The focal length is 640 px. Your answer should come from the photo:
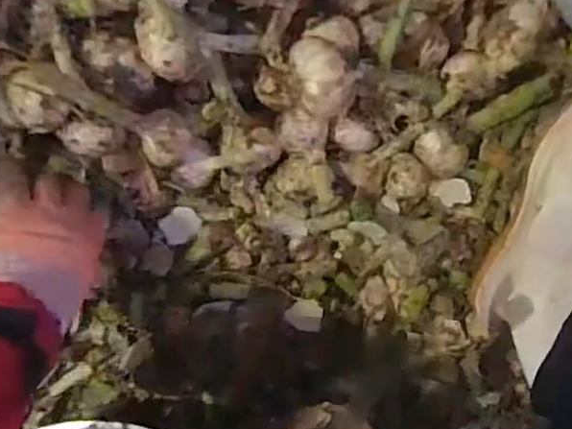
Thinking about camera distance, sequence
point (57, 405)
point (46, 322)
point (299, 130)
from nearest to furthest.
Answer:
point (46, 322) → point (299, 130) → point (57, 405)

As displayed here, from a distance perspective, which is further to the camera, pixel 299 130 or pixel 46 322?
pixel 299 130

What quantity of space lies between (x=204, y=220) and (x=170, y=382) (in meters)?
0.156

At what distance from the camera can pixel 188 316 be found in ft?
1.985

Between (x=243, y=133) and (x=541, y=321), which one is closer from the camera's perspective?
(x=541, y=321)

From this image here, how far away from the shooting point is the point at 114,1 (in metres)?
0.506

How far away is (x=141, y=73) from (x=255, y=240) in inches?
6.70

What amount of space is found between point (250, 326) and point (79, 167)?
0.654 ft

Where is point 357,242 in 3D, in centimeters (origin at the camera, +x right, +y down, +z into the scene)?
(7.1, 2.8, 62.4)

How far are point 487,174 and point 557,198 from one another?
3.36 inches

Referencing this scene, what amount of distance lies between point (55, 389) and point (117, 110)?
29.3 centimetres

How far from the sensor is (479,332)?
613 millimetres

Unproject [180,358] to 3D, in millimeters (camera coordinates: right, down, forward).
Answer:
(-97, 136, 606)

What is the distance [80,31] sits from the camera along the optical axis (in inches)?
20.79

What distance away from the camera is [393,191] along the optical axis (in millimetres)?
588

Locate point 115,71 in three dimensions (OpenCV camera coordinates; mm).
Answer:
(-126, -104, 532)

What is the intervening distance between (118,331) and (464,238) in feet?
1.103

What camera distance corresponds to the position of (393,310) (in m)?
0.622

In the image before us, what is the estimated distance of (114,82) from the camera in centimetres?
53.6

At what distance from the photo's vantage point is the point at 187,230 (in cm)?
62.0

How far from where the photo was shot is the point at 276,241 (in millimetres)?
608

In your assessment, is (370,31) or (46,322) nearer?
(46,322)

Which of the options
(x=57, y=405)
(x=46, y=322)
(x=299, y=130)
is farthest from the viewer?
(x=57, y=405)
